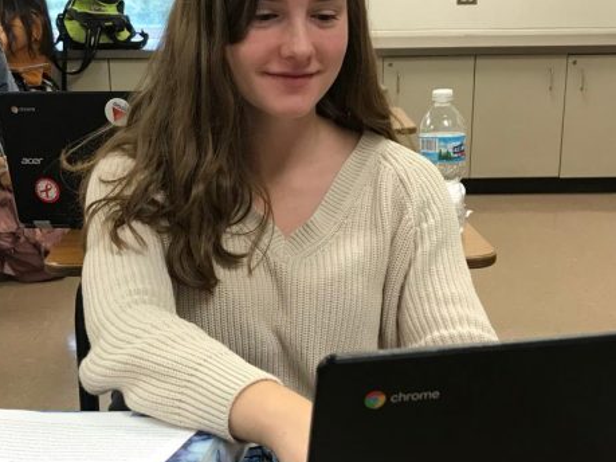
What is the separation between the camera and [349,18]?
3.80ft

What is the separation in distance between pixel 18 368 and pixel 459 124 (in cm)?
273

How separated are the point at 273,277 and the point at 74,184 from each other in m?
1.18

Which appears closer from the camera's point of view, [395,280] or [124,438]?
[124,438]

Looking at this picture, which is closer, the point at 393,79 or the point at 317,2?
the point at 317,2

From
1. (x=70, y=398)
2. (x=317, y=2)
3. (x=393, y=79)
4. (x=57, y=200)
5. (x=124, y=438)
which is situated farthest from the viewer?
(x=393, y=79)

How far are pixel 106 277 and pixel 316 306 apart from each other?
0.82 ft

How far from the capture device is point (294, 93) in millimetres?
1093

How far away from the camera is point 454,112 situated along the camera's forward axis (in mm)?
4946

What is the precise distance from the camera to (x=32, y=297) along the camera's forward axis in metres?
3.67

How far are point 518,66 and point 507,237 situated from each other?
112cm

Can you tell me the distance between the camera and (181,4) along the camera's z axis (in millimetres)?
1115

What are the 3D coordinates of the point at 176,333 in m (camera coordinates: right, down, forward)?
(-0.13, 0.10, 0.93)

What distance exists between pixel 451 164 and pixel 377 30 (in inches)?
126

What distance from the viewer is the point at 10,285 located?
384 cm

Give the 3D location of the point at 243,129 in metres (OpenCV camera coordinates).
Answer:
(-0.08, -0.12, 1.18)

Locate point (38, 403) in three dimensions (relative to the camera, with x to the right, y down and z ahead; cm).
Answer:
(-75, 48, 269)

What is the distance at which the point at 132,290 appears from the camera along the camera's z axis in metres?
1.01

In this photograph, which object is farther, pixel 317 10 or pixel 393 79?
pixel 393 79

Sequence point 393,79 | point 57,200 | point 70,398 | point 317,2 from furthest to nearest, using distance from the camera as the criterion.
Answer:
point 393,79
point 70,398
point 57,200
point 317,2

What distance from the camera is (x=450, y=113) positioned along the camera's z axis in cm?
481

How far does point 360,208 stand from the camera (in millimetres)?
1163

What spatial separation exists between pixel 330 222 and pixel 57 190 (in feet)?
3.99
